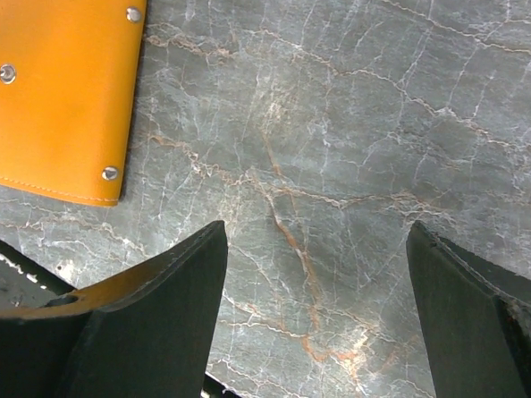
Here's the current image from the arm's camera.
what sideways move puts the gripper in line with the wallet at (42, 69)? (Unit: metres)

Close to 0.124 m left.

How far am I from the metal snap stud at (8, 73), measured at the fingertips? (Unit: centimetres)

Roughly 15.9 cm.

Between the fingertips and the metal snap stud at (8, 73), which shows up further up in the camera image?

The metal snap stud at (8, 73) is further up in the camera image.

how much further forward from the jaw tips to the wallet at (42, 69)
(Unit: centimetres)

6.8 cm ahead.

